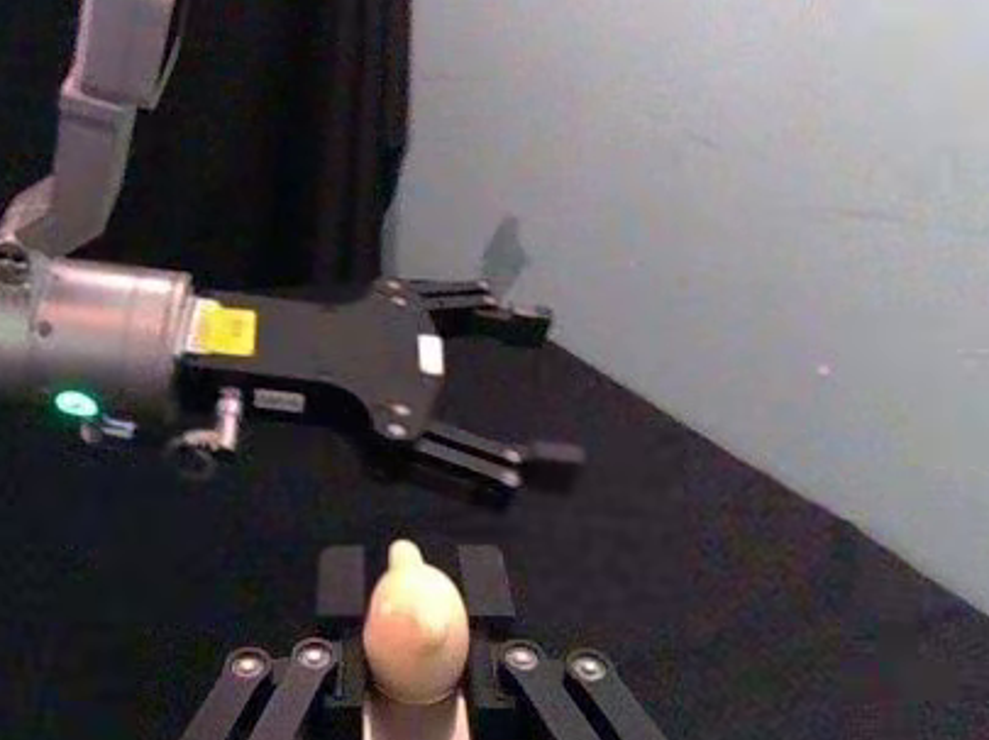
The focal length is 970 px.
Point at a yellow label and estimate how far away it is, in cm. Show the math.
Position in the image: (225, 330)
Endpoints: (191, 324), (258, 337)
Span in the image = √((258 − 191)² + (337 − 324)²) = 68 px
Actual span ≈ 2.5 cm
Depth = focal length × actual span / span in the image = 970 × 2.5 / 68 = 35.7 cm
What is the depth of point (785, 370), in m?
0.569
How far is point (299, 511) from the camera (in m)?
0.507
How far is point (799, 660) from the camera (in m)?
0.413
